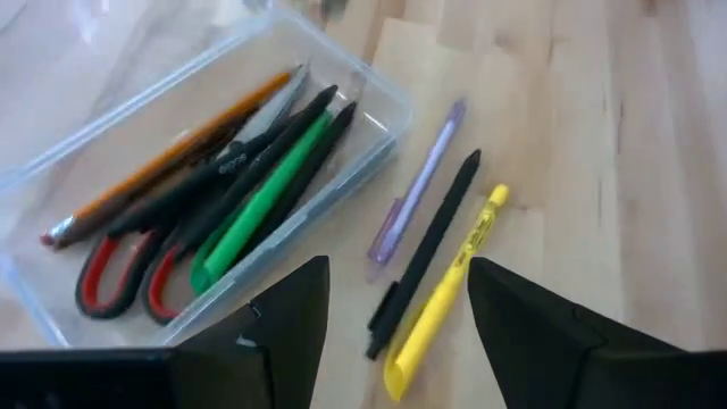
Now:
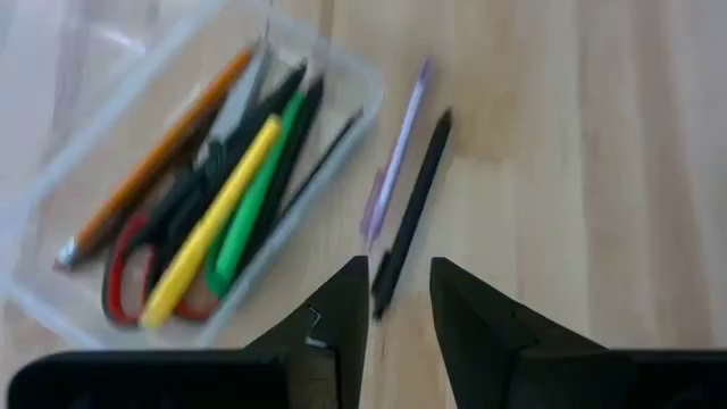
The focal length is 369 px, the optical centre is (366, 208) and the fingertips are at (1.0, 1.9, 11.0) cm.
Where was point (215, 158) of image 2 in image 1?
[233, 158]
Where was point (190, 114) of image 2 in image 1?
[218, 119]
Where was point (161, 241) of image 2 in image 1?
[156, 231]
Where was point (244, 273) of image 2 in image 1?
[233, 276]
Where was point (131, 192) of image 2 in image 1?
[141, 179]
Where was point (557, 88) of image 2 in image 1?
[591, 145]
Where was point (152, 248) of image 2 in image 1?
[144, 239]
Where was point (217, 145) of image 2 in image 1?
[238, 144]
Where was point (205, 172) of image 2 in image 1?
[219, 167]
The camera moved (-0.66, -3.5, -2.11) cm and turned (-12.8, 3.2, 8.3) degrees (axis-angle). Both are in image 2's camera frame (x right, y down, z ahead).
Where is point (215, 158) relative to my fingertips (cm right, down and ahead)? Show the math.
Same point in image 1: (233, 158)
Lens distortion: small
Without the rotation = (233, 158) rotated by (12.8, -3.2, -8.3) degrees = (189, 91)
Parallax in y = 91 - 158 = -67 px
Pixels from centre = 91 - 208 = -117 px
Depth = (focal length · move down - pixels from centre · move ahead) / parallax = (369 · (-3.5) - (-117) · (-2.11)) / (-67) = (-1291.5 - 246.87) / (-67) = -1538.37 / (-67) = 23.0 cm
Right of the camera = (x - centre x) · depth / focal length = (215 - 366) · 23.0 / 369 = -9.4 cm
Down from the camera = (y - centre y) · depth / focal length = (158 - 208) · 23.0 / 369 = -3.1 cm
From the fingertips = (right, down, depth) - fingertips = (-9.4, -3.1, 23.0) - (1.0, 1.9, 11.0) = (-10.4, -5.0, 12.0) cm
Would closing now pinch that exact spot? no
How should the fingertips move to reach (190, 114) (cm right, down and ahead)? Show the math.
Same point in image 1: (218, 119)
Lens distortion: small
Without the rotation = (218, 119) rotated by (12.8, -3.2, -8.3) degrees = (162, 49)
Parallax in y = 49 - 114 = -65 px
Pixels from centre = 49 - 208 = -159 px
Depth = (focal length · move down - pixels from centre · move ahead) / parallax = (369 · (-3.5) - (-159) · (-2.11)) / (-65) = (-1291.5 - 335.49) / (-65) = -1626.99 / (-65) = 25.0 cm
Right of the camera = (x - centre x) · depth / focal length = (190 - 366) · 25.0 / 369 = -11.9 cm
Down from the camera = (y - centre y) · depth / focal length = (114 - 208) · 25.0 / 369 = -6.4 cm
From the fingertips = (right, down, depth) - fingertips = (-11.9, -6.4, 25.0) - (1.0, 1.9, 11.0) = (-12.9, -8.3, 14.0) cm
Would closing now pinch that exact spot? no
